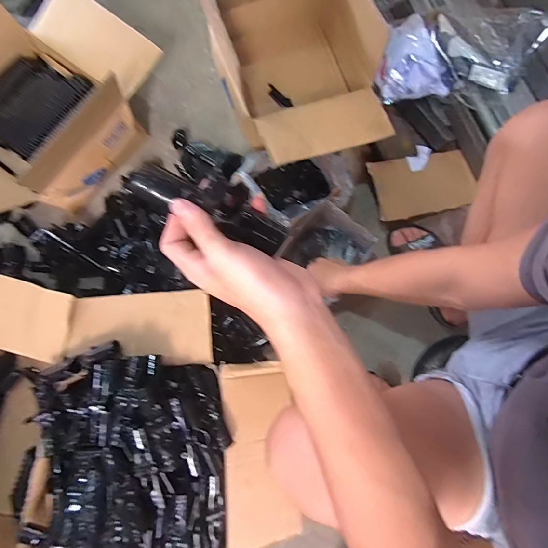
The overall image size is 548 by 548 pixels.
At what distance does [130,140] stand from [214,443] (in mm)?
663

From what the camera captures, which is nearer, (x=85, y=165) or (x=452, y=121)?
(x=85, y=165)

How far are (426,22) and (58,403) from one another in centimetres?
108.2

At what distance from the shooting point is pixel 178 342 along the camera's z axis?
0.614m

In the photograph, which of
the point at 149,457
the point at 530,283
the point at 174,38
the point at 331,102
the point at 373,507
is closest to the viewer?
the point at 373,507

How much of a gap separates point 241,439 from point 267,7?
37.73 inches

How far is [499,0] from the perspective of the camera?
830 millimetres

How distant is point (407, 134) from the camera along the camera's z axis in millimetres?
848

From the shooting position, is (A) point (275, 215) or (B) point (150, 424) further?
(A) point (275, 215)

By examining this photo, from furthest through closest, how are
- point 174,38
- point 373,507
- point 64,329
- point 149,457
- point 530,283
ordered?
1. point 174,38
2. point 64,329
3. point 149,457
4. point 530,283
5. point 373,507

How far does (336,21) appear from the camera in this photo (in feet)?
2.577

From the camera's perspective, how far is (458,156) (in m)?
0.824

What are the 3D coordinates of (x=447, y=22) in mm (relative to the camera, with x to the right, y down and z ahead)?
(395, -572, 750)

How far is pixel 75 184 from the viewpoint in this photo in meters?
0.728

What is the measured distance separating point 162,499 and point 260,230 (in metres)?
0.477

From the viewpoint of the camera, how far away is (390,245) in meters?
0.792

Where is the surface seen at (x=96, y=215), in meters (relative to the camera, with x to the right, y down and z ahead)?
(-0.427, -0.141, 0.806)

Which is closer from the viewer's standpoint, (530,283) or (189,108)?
(530,283)

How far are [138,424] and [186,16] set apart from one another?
3.249ft

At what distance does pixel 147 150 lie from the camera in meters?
0.807

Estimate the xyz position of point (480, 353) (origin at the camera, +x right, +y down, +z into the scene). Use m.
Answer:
(0.314, 0.120, 0.522)

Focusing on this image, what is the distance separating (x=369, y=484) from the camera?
25.6cm

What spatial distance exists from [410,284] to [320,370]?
0.266 meters
